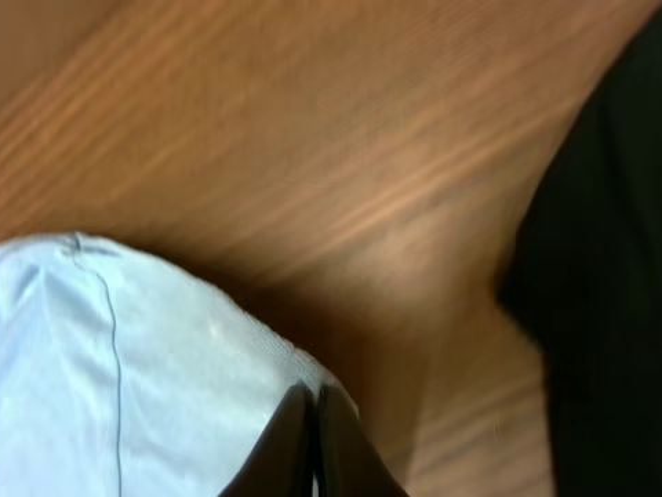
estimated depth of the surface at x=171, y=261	21.6 cm
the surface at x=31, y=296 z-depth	23.3 cm
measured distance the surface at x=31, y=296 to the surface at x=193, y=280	10.0 cm
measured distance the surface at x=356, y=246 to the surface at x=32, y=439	20.6 cm
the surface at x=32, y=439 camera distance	23.4 cm
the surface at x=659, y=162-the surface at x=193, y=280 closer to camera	the surface at x=659, y=162
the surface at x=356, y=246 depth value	19.5 cm
